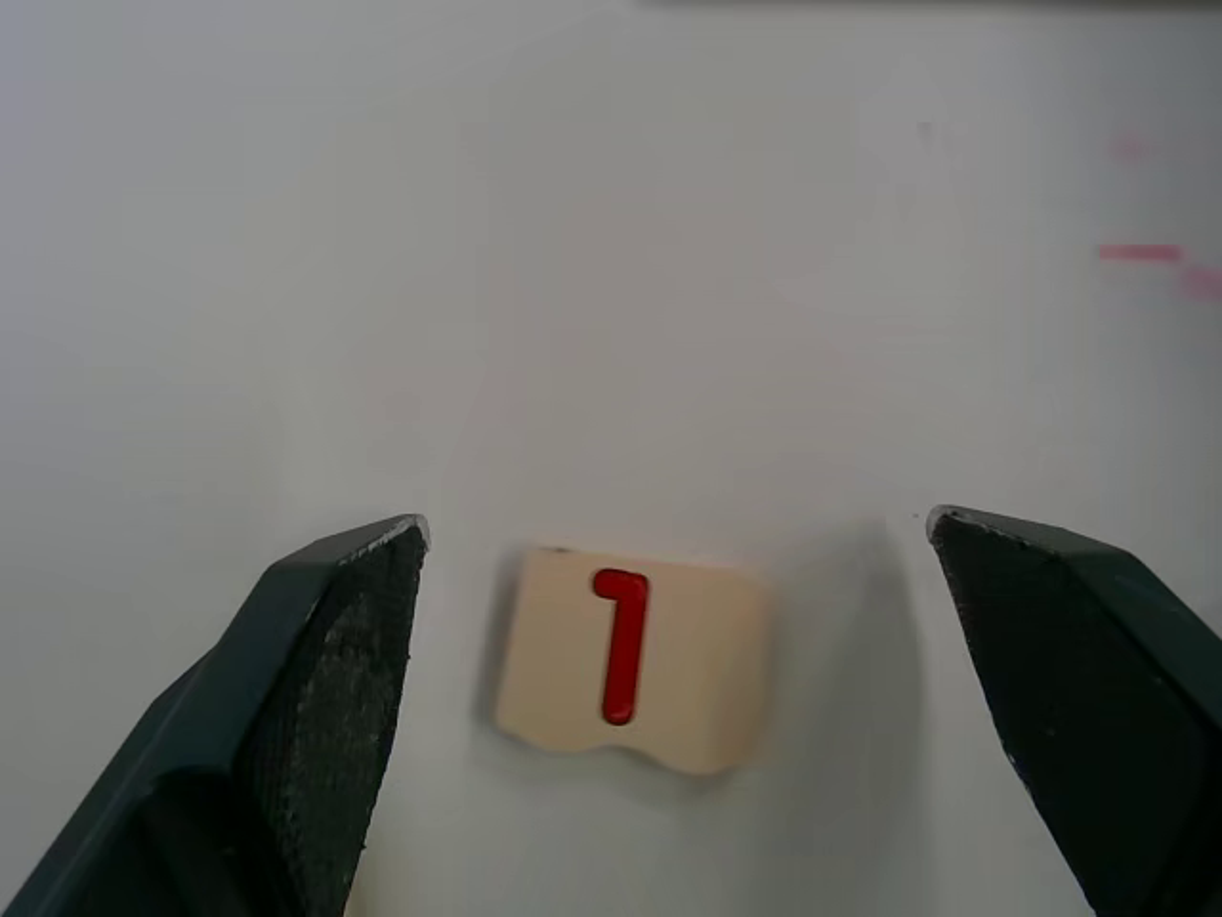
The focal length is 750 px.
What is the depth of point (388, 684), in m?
0.086
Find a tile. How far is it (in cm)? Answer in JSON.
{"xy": [631, 658], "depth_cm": 10.5}
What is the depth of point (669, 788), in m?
0.099
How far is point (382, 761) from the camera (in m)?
0.083
